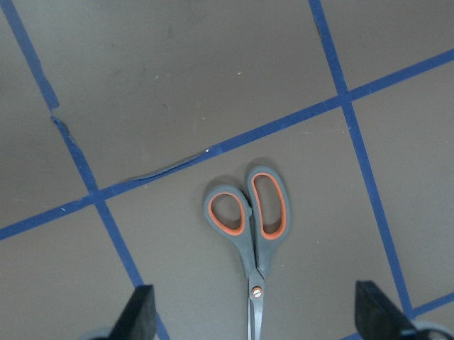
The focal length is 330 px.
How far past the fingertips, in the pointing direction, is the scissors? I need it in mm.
Approx. 144 mm.
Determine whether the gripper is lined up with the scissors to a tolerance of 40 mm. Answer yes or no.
Yes.
